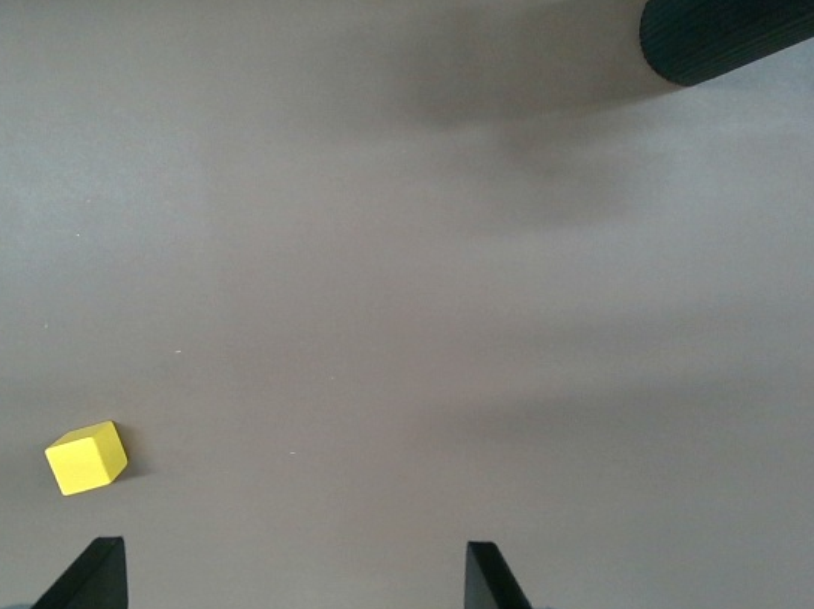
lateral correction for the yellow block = left
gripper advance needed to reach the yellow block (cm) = 35.9
